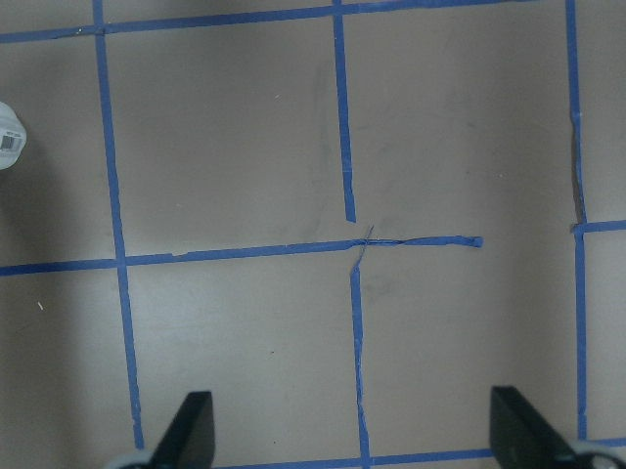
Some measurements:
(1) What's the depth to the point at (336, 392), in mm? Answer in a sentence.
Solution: It's about 488 mm away.
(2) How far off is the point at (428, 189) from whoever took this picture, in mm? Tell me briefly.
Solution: Roughly 472 mm.
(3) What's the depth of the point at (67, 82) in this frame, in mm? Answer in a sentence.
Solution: I'd estimate 464 mm.
